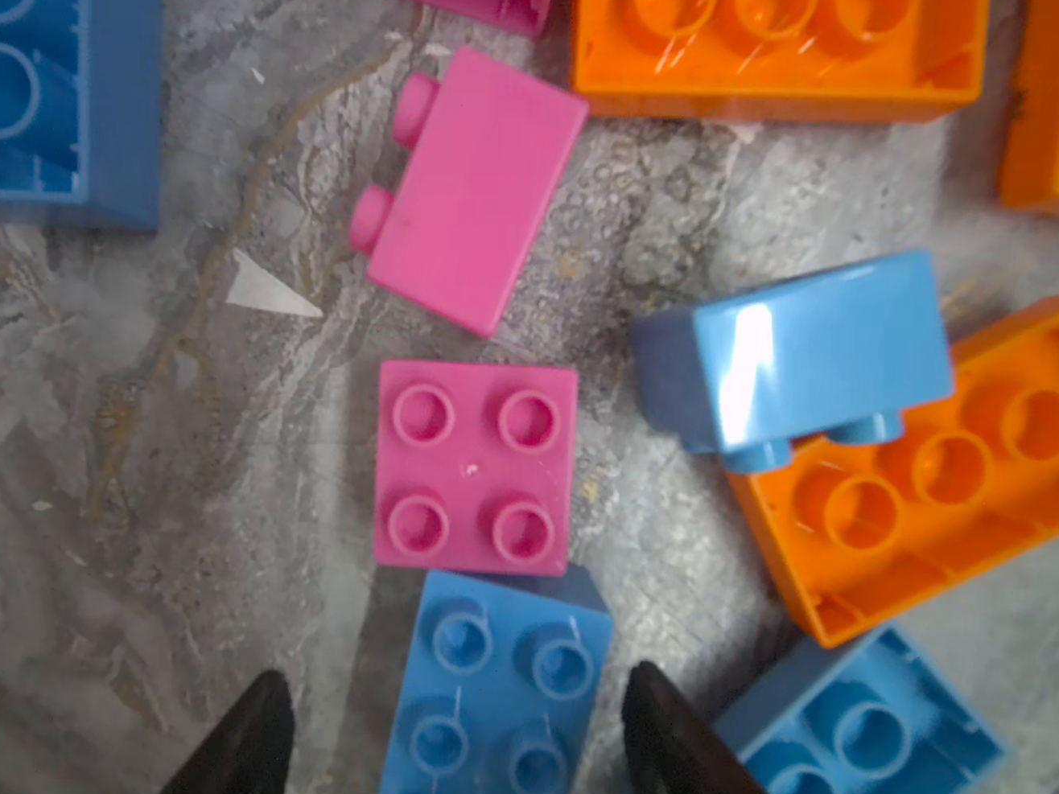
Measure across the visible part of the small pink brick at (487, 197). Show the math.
Actual size ≈ 1.9 cm
Endpoints: (408, 164), (542, 221)
Apparent size = √((542 − 408)² + (221 − 164)²) = 146 px
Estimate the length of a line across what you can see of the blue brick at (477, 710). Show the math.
Actual size ≈ 3.1 cm
Endpoints: (401, 693), (585, 735)
Apparent size = √((585 − 401)² + (735 − 693)²) = 189 px
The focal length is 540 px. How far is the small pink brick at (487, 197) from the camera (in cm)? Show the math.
Distance = focal length × actual size ÷ apparent size = 540 × 1.9 ÷ 146 = 7.0 cm
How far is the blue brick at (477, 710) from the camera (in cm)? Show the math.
Distance = focal length × actual size ÷ apparent size = 540 × 3.1 ÷ 189 = 8.9 cm
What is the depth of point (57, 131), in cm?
8.7
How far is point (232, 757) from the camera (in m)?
0.07
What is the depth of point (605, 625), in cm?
8.8
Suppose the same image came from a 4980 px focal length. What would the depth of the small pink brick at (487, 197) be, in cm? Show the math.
Distance = focal length × actual size ÷ apparent size = 4980 × 1.9 ÷ 146 = 64.8 cm
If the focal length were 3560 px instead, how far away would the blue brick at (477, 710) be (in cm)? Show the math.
Distance = focal length × actual size ÷ apparent size = 3560 × 3.1 ÷ 189 = 58.4 cm
